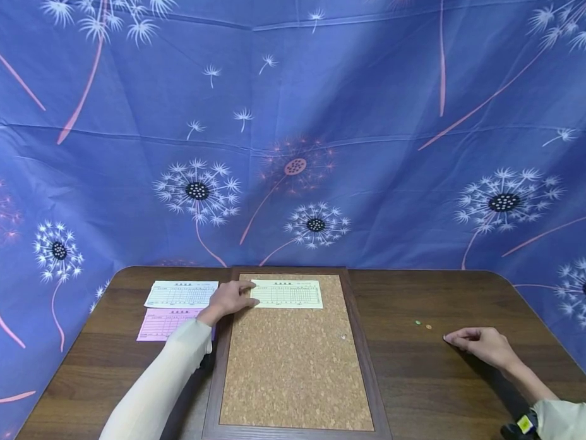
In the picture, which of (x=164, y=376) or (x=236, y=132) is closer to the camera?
(x=164, y=376)

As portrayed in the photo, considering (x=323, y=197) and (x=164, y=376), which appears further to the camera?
(x=323, y=197)

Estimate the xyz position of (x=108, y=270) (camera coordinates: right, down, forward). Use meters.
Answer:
(-0.477, 0.145, 0.708)

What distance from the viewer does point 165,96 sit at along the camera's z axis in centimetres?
43.3

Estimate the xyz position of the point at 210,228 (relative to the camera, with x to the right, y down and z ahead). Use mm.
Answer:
(-188, 21, 649)

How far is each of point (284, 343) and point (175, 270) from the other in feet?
1.212

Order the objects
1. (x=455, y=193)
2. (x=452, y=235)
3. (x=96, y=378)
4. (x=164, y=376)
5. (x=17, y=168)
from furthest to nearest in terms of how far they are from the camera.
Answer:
(x=452, y=235) > (x=455, y=193) > (x=96, y=378) > (x=17, y=168) > (x=164, y=376)

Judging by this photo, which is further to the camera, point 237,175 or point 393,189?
point 393,189

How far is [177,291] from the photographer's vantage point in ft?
2.313

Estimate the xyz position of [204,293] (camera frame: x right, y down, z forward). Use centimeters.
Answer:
(-22.0, 20.3, 70.8)

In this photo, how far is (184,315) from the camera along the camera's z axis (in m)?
0.652

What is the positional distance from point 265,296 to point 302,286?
0.318ft

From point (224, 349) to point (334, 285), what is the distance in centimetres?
30.8

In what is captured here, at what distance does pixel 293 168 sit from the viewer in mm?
546

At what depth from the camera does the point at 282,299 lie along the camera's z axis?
2.259 feet

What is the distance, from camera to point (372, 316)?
0.690 m

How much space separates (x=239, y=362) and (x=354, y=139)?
508 millimetres

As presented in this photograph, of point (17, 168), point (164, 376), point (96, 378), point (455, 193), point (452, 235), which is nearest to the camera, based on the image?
point (164, 376)

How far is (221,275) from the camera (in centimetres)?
76.8

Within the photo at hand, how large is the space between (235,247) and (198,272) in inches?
6.21

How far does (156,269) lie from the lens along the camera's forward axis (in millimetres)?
771

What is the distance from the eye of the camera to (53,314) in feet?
1.672

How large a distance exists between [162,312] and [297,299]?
317 mm
